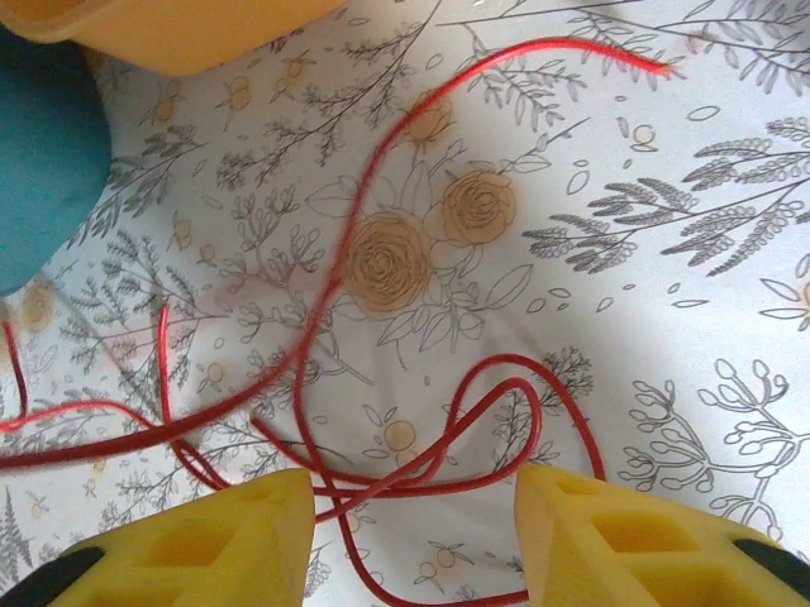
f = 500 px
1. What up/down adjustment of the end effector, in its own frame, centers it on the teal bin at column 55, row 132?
up 4.9 centimeters
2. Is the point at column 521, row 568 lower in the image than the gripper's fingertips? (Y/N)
Y
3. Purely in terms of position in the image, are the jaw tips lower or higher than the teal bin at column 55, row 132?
lower
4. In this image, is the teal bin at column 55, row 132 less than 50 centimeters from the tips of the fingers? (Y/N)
Y
